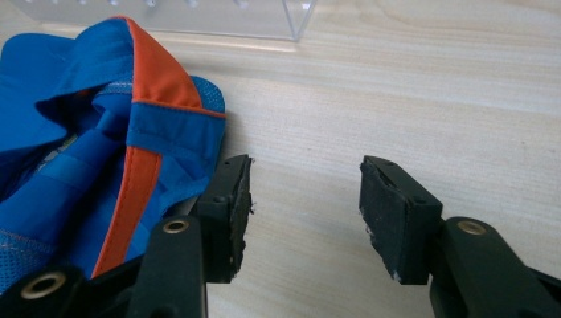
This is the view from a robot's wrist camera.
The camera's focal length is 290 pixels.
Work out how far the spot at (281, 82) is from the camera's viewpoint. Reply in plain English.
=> Its depth is about 18 centimetres.
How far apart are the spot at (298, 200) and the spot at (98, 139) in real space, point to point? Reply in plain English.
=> Somewhere around 12 centimetres.
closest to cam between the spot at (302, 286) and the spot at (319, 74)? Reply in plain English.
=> The spot at (302, 286) is the nearer one.
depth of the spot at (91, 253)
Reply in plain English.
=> Somewhere near 16 centimetres.
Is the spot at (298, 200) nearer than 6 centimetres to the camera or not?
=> nope
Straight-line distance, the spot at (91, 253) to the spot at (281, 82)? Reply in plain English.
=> I get 15 centimetres.
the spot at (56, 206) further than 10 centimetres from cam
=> yep
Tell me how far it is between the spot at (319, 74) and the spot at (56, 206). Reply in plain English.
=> About 16 centimetres apart.
